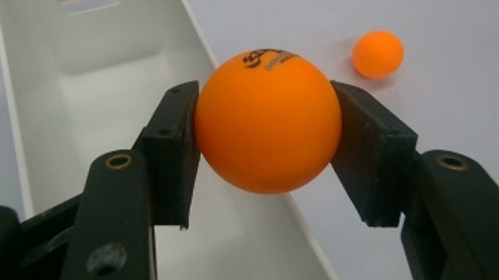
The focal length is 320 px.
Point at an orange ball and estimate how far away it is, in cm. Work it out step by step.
Location: (377, 52)
Edge pixels: (354, 54), (403, 54)
Size in the image = 403 - 354 = 49 px
Actual size ~ 3.8 cm
Distance = focal length * actual size / size in the image = 320 * 3.8 / 49 = 24.8 cm
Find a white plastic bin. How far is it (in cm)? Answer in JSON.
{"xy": [97, 51], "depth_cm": 25.3}
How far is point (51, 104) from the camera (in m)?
0.222
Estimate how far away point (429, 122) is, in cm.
26.9
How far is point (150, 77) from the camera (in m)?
0.265
